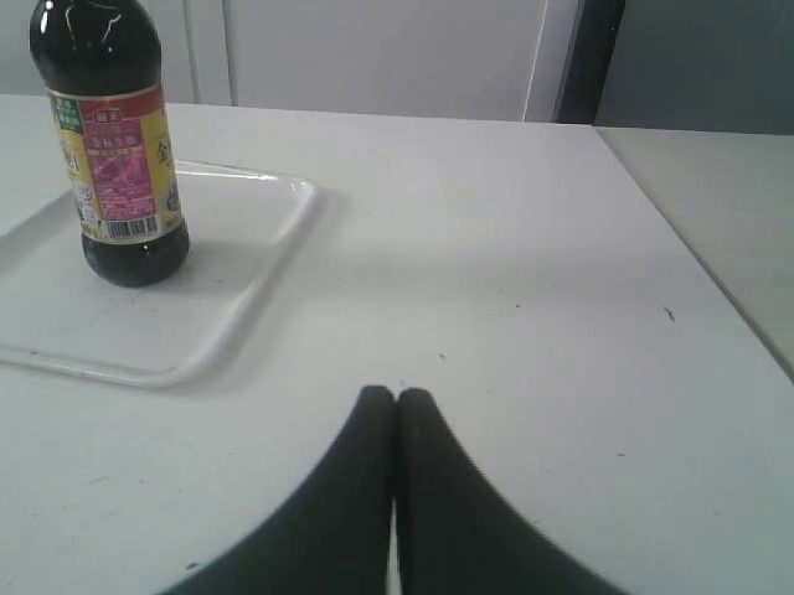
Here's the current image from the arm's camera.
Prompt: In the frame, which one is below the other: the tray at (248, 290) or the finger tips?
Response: the finger tips

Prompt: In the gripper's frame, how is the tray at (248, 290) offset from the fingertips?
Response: left 95 millimeters / down 85 millimeters / forward 284 millimeters

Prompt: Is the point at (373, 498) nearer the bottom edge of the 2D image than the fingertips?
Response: yes

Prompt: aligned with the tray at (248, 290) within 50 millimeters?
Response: no

